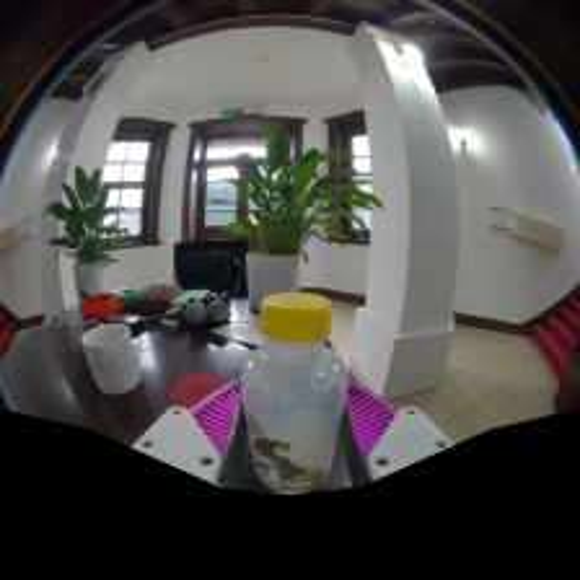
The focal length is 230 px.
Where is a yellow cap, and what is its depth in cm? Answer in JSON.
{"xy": [288, 317], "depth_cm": 9.8}
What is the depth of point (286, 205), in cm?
62.3
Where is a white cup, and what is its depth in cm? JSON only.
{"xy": [110, 350], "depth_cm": 21.4}
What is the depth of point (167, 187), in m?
2.91
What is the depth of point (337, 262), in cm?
344.4
